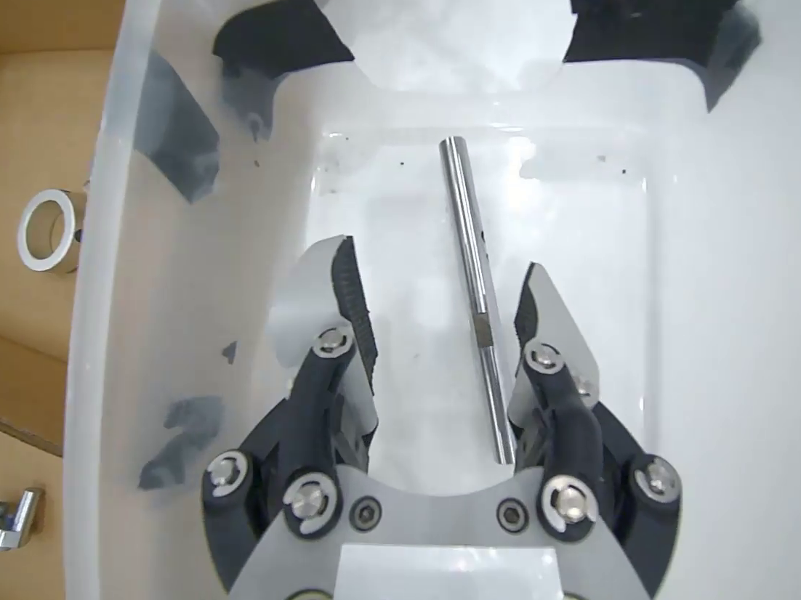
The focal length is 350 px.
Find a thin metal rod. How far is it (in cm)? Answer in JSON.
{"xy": [484, 314], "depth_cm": 16.6}
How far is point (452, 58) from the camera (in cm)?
18.3
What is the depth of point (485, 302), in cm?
16.7
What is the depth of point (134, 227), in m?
0.097
